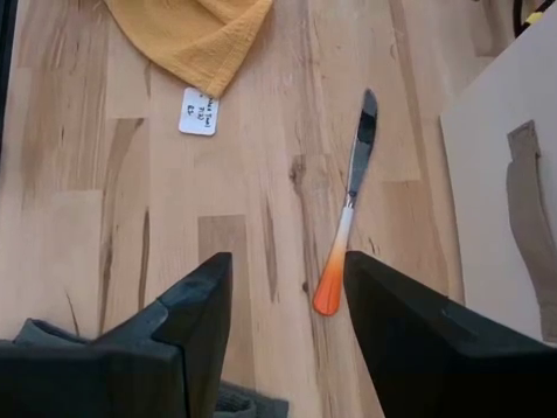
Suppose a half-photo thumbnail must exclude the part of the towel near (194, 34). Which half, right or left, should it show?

right

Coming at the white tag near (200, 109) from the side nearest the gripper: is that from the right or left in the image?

right

